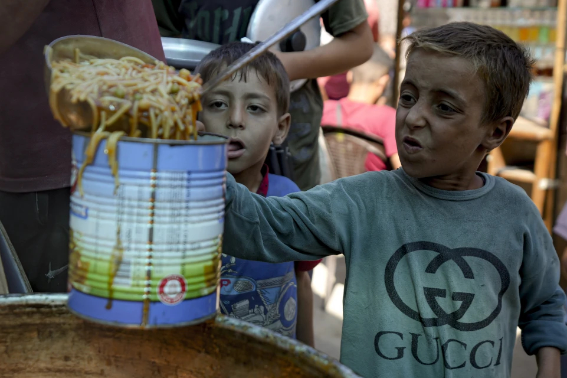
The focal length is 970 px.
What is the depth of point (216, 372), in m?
1.049
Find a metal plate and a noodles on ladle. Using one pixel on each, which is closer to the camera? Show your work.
Metal plate: at (282, 14), depth ≈ 164.3 cm
Noodles on ladle: at (124, 97), depth ≈ 96.2 cm
Compare the depths: 96.2 < 164.3
Closer to the camera: noodles on ladle
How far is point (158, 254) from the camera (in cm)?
93.4
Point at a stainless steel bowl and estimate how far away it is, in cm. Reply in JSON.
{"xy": [185, 52], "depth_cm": 159.1}
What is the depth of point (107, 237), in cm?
93.2
